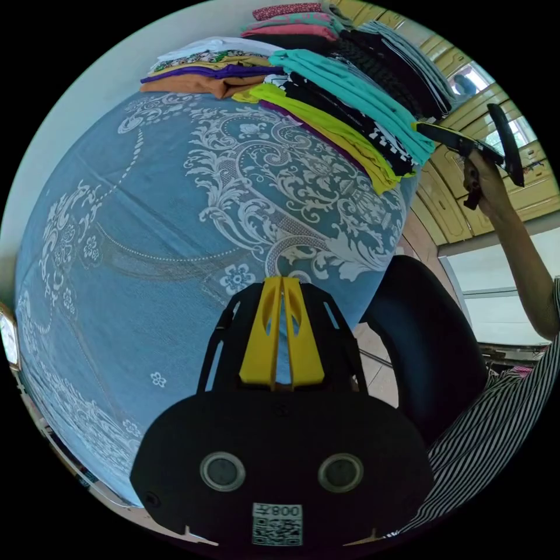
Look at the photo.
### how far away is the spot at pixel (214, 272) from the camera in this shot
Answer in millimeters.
232

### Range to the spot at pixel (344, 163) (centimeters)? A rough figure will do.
29

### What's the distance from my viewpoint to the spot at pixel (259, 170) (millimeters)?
253

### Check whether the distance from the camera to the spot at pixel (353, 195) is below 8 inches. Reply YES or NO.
NO

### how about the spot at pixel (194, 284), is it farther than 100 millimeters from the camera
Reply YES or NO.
YES

